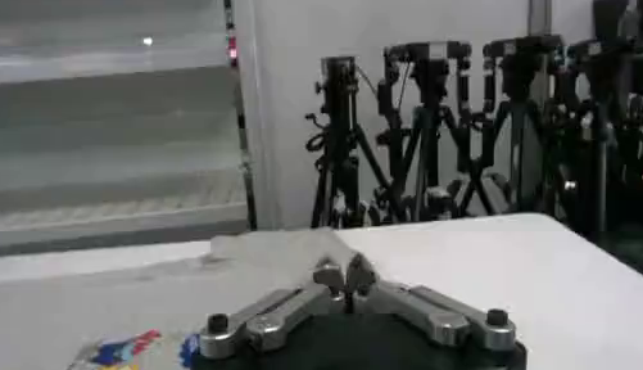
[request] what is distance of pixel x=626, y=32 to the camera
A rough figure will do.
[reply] 136 cm.
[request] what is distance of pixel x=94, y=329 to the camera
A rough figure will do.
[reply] 45 cm.
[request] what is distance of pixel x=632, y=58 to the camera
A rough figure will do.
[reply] 112 cm.
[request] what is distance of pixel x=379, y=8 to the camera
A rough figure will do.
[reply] 155 cm.
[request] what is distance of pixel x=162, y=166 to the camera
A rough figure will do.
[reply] 138 cm.
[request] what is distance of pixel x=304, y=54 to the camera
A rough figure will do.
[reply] 152 cm.
